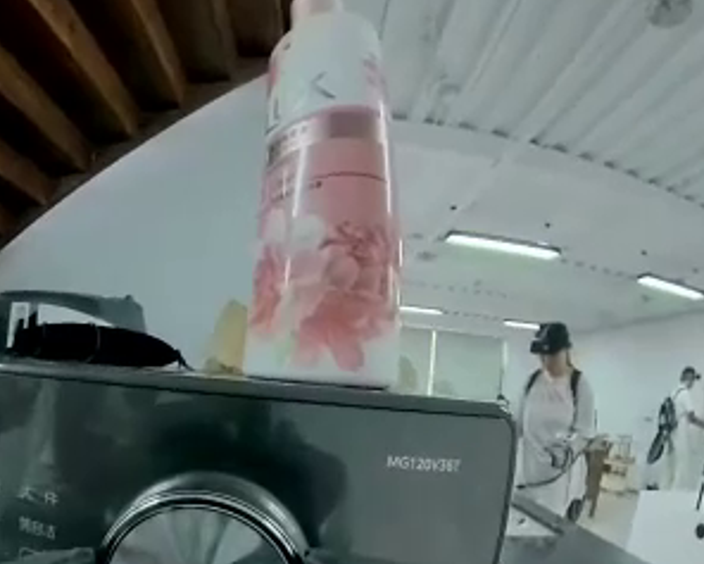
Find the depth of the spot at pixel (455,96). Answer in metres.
Around 2.314 m.
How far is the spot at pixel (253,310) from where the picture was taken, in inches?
That's 5.8 in.
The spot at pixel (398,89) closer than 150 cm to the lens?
no
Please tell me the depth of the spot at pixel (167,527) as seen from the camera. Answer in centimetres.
Around 6.8 cm.
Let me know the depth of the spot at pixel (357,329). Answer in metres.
Roughly 0.128 m from the viewpoint.
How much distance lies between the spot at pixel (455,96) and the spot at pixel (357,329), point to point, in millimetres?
2561 mm or so.
